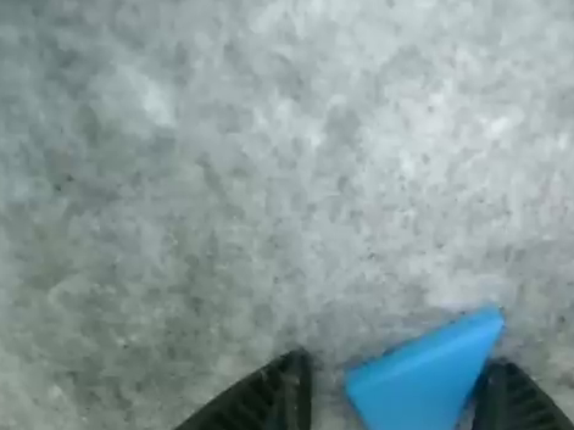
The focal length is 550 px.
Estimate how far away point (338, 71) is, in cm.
9.9
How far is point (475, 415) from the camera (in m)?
0.116
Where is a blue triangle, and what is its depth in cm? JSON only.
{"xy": [410, 395], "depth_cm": 11.4}
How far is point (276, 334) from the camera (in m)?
0.116
